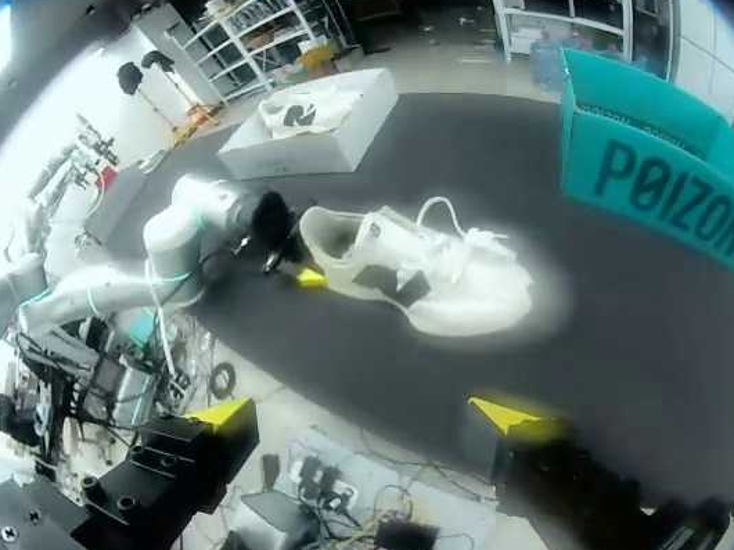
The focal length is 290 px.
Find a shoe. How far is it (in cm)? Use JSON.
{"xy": [417, 273], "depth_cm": 30.3}
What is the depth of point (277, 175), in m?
0.618
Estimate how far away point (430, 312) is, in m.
0.317
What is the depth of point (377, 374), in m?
0.351
